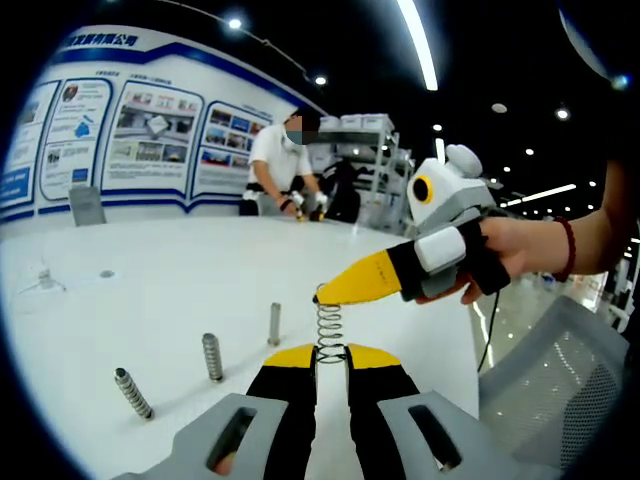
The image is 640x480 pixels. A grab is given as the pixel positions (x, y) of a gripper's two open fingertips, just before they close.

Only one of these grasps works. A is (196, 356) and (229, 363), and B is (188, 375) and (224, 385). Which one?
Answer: A

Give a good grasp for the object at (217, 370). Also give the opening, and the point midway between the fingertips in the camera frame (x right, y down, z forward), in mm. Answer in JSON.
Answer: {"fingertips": [[189, 369], [236, 350]], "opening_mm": 55, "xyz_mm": [-106, 108, 158]}

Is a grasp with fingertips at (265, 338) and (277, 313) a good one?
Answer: Yes

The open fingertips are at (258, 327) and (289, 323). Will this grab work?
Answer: Yes

